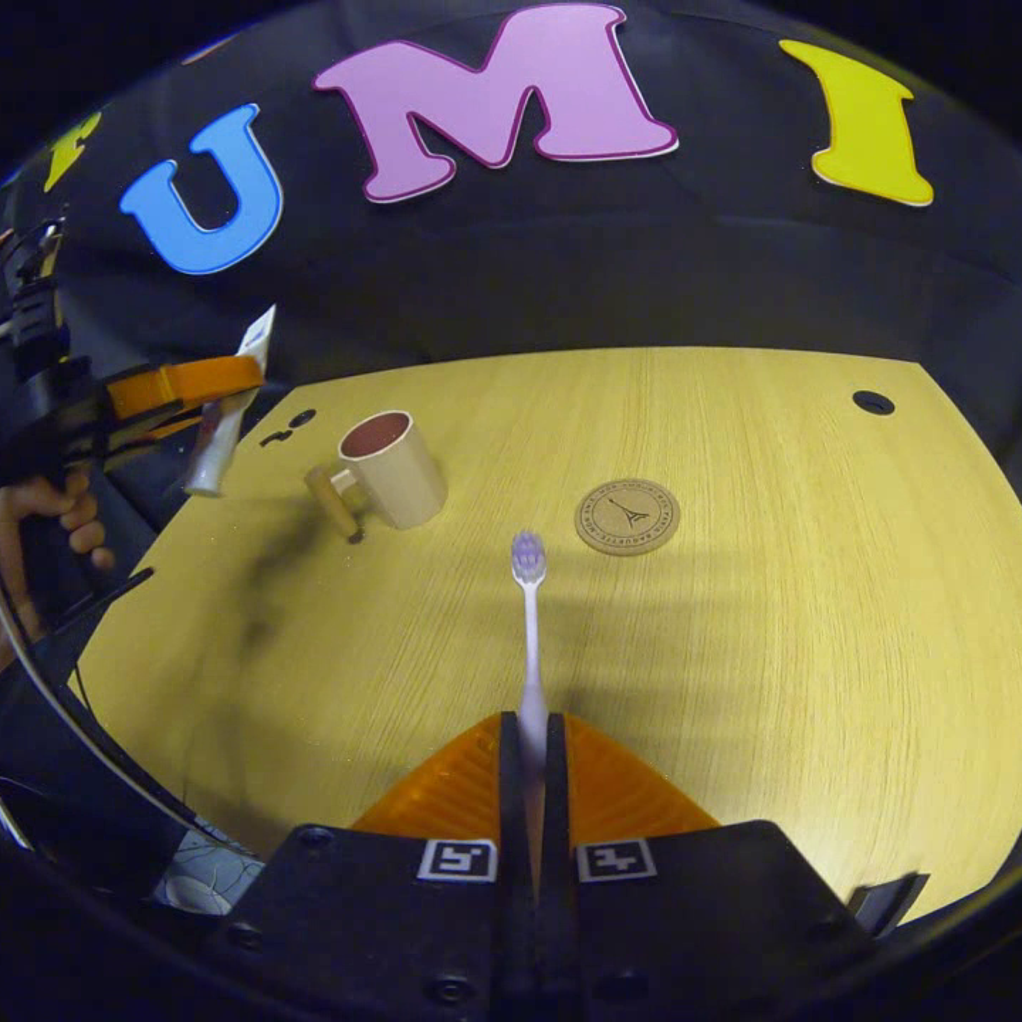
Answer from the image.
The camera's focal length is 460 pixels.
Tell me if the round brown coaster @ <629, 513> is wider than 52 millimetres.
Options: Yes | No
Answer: Yes
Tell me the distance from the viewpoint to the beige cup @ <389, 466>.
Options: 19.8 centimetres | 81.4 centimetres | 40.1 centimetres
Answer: 40.1 centimetres
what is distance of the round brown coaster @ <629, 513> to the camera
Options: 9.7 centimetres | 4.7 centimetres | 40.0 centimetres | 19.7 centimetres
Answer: 40.0 centimetres
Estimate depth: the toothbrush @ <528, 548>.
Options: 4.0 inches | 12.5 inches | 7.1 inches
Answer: 7.1 inches
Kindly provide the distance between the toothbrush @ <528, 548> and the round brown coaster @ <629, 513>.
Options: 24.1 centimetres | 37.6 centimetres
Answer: 24.1 centimetres
